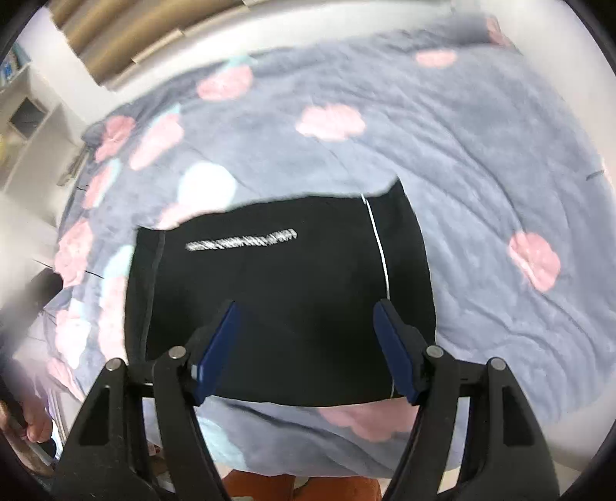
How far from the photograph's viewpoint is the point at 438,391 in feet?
0.179

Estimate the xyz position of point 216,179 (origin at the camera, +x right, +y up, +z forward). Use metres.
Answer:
(-0.169, 0.129, 0.408)

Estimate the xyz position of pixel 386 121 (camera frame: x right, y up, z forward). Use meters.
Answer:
(0.150, 0.235, 0.376)

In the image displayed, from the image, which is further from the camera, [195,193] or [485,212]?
[195,193]

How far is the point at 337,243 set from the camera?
31.2 centimetres

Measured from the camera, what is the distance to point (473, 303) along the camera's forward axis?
24.9cm

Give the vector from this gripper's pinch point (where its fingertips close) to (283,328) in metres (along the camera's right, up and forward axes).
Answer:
(-0.029, -0.065, 0.155)

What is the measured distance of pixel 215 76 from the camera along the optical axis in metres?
0.559

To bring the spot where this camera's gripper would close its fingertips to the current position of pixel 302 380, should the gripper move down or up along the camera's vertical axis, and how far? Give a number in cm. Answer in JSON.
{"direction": "down", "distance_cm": 12.4}

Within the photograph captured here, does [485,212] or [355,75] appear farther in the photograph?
[355,75]

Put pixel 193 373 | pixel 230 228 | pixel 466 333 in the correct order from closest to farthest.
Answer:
1. pixel 193 373
2. pixel 466 333
3. pixel 230 228

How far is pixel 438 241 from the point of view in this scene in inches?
11.21

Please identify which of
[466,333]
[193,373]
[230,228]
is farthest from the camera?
[230,228]

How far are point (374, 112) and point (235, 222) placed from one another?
33.1 cm

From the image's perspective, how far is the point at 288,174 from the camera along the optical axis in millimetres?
374

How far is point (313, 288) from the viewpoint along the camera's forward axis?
296 millimetres

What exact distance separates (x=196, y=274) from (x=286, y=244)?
14.9 centimetres

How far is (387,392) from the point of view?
9.09 inches

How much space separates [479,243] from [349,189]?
0.213 meters

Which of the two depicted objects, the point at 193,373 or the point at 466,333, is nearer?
the point at 193,373

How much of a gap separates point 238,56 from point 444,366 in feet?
2.907

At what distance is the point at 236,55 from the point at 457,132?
72.5 cm

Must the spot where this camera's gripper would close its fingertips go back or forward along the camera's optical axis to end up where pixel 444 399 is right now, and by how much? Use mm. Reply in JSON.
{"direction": "back", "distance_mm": 78}

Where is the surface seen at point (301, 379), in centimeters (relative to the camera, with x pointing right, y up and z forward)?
(-0.6, -16.0, 25.4)

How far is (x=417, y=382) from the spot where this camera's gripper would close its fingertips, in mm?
76

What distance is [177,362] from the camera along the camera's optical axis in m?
0.068

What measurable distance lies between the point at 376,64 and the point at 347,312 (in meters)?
0.577
